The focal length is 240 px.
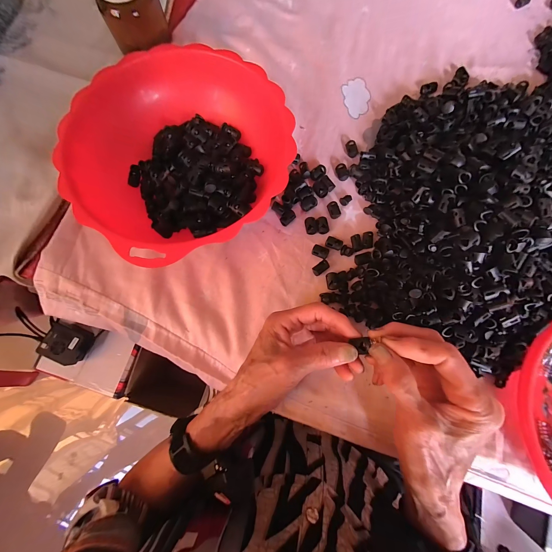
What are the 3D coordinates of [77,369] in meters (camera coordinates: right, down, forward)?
(-0.459, 0.216, 0.567)

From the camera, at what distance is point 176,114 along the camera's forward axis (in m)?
0.320

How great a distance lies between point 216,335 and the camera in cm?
27.9

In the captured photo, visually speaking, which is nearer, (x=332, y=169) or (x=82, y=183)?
(x=82, y=183)

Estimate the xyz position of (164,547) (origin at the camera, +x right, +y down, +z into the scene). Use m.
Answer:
(-0.096, 0.235, 0.212)

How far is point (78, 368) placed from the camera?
56.7 centimetres

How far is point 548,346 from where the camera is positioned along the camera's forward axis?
0.830 ft

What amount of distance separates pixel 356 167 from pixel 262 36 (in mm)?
263

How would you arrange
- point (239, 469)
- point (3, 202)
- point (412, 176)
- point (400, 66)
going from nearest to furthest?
point (239, 469) → point (412, 176) → point (3, 202) → point (400, 66)

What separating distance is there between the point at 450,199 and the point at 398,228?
2.18 inches

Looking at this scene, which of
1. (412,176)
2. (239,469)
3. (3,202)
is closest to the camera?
(239,469)

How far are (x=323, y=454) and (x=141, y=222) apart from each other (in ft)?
1.249

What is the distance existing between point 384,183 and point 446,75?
21.5cm

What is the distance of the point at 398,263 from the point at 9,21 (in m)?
0.667

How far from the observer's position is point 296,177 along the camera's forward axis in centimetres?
31.6

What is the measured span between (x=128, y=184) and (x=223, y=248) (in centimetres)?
14.1

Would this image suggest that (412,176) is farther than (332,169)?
No

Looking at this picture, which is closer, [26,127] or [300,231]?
[300,231]

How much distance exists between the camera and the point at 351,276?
0.290 meters

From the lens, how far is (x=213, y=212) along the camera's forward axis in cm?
27.5

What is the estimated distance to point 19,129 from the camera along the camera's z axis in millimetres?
342

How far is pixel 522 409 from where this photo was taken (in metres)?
0.237

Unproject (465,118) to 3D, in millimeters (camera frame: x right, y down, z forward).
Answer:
(234, -195, 303)
